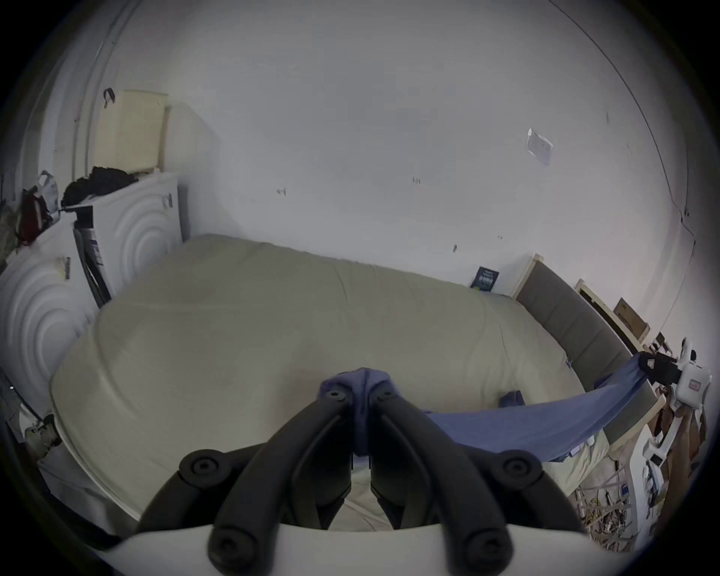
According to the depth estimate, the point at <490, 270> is 1.213m from the camera.
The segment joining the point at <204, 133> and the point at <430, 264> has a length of 1.517m.
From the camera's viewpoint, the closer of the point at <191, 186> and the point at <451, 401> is the point at <451, 401>.
